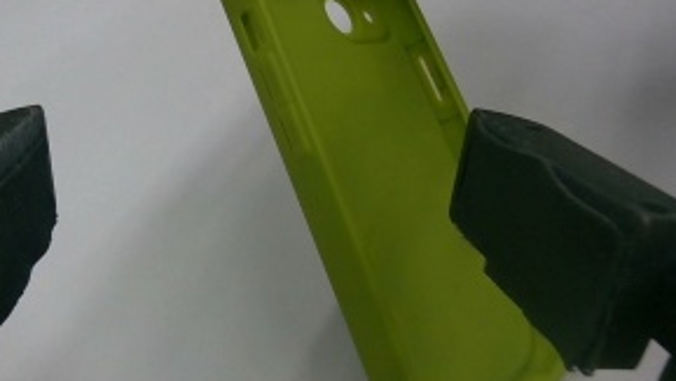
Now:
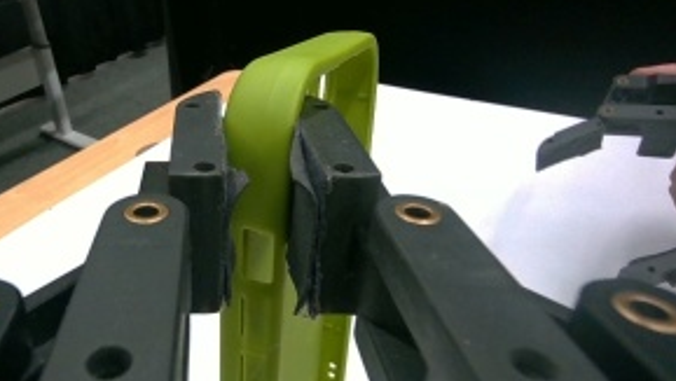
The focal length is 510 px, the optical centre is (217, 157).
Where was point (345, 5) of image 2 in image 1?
out of view
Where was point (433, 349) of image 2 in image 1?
on the gripper
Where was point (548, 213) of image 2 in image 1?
out of view
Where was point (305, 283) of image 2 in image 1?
on the gripper
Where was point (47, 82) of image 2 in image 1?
out of view
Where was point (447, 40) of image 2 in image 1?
out of view
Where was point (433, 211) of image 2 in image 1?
on the gripper
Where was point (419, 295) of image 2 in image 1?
on the gripper
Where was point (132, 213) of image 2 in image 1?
on the gripper
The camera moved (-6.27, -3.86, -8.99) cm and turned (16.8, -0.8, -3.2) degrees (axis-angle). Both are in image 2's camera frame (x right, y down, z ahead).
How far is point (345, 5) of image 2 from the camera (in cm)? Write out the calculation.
Same point in image 1: out of view, so can't triangulate
Depth ≈ 129.4 cm
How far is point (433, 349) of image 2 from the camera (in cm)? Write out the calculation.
Same point in image 1: it moves with the camera, so can't triangulate
Depth ≈ 5.9 cm
